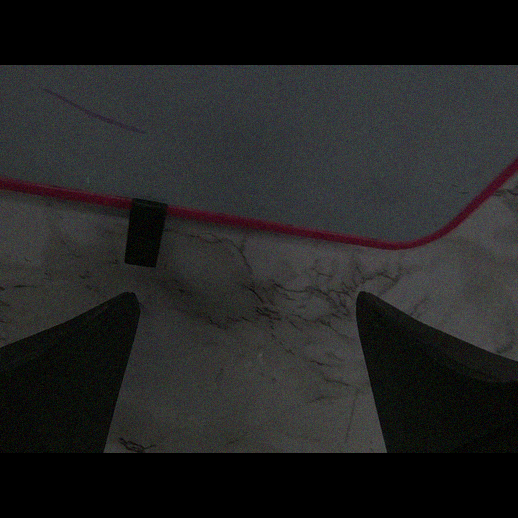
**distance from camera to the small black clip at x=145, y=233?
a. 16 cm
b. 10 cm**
a.

